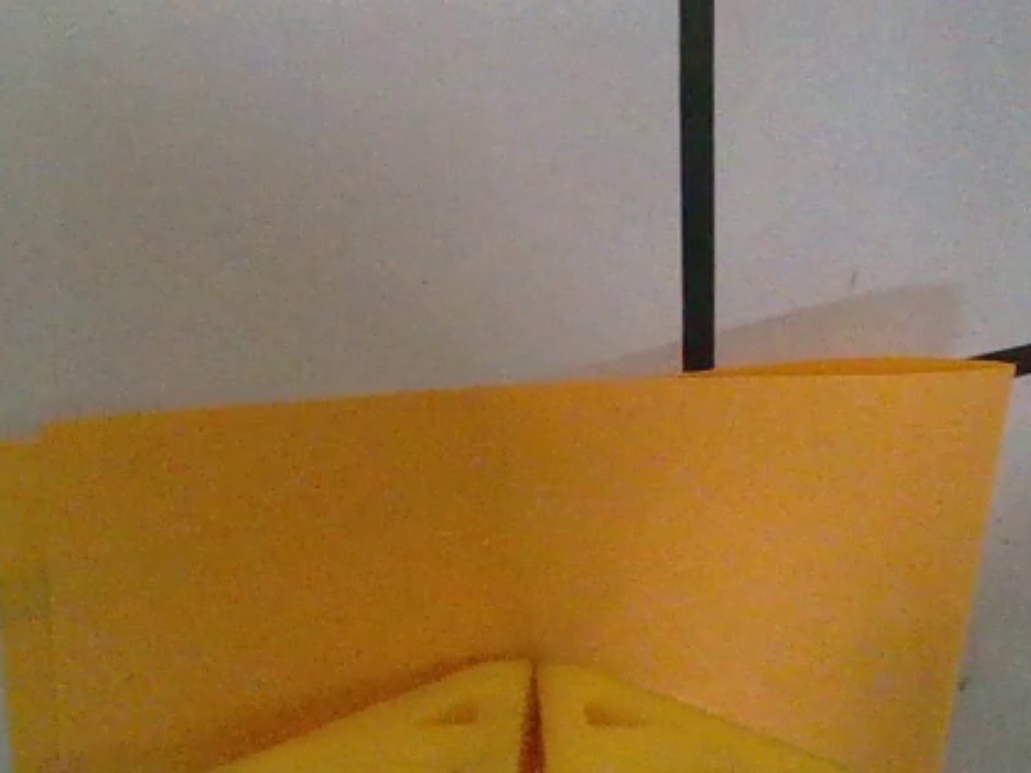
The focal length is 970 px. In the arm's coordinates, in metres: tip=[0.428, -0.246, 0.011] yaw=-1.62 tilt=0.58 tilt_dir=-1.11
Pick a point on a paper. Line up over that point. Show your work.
Paper: pixel (747, 543)
Spot straight below the gripper: (528, 705)
Offset right in the picture ≈ 0.022 m
Offset up in the picture ≈ 0.014 m
Picture right, in the arm's axes = (cos(yaw), sin(yaw)) = (cos(-1.62), sin(-1.62)) = (-0.049, -0.999)
Picture up, in the arm's axes = (-sin(yaw), cos(yaw)) = (0.999, -0.049)
Move = offset right * picture right + offset up * picture up = 0.022 * (-0.049, -0.999) + 0.014 * (0.999, -0.049) = (0.013, -0.023) m
Goal = tip + move = (0.428, -0.246) + (0.013, -0.023) = (0.441, -0.269) m
Distance to move = sqrt(0.013^2 + (-0.023)^2) = 0.026 m
Lined up before the move (within 0.02 m)? 0.026 >= 0.02, so no
